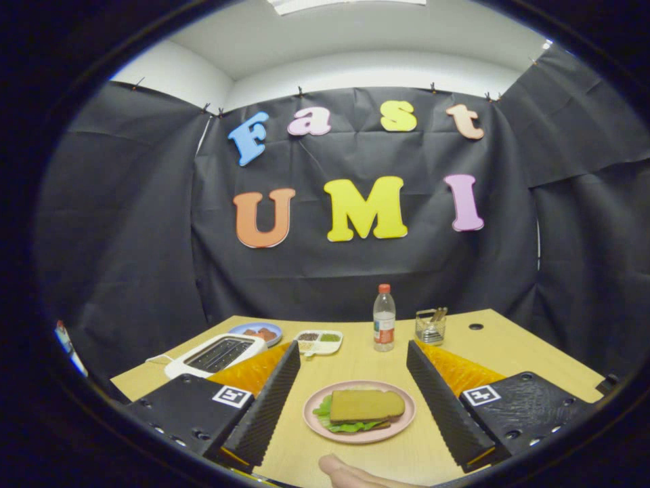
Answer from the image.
Q: What distance is the blue plate at (239,329) from the camera at? In cm, please.
A: 72
Q: What distance is the small divided tray at (319,341) from the camera at? In cm, please.
A: 64
Q: From the camera, how far is the bread slice at (366,404)? In cm, please.
A: 26
Q: Check whether the distance from the camera to point (188,307) is below 200 cm. (Y/N)
A: Y
Q: Report the point-to-point distance between the bread slice at (366,404) and the bottle at (384,318). In cm, please.
A: 31
Q: Give me the depth of point (485,124). In cm, please.
A: 76
Q: Compute the depth of the bottle at (384,318) in camera coordinates. In cm, please.
A: 55
